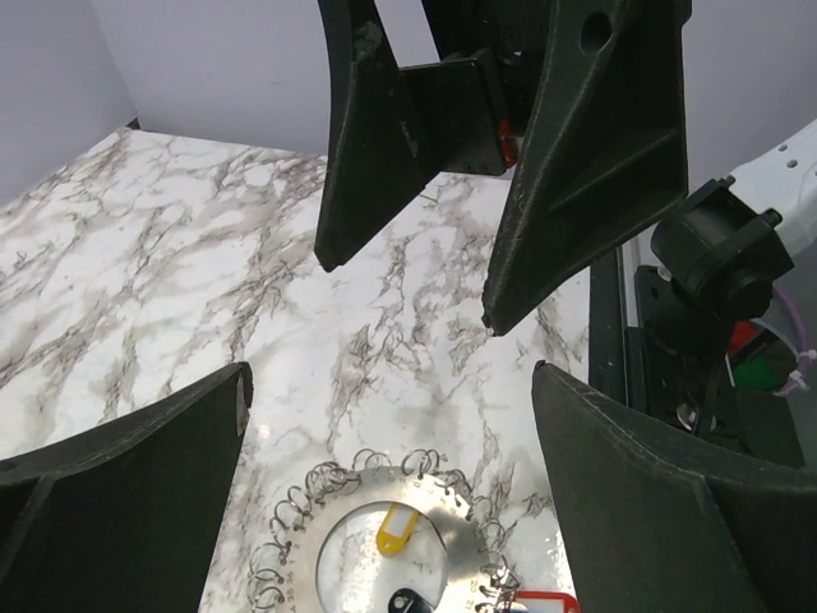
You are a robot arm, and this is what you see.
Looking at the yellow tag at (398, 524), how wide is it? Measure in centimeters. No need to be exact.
It measures about 2 centimeters.
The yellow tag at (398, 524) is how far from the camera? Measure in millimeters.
Estimated at 347 millimeters.
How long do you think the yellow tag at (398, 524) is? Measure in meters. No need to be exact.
It's 0.03 meters long.
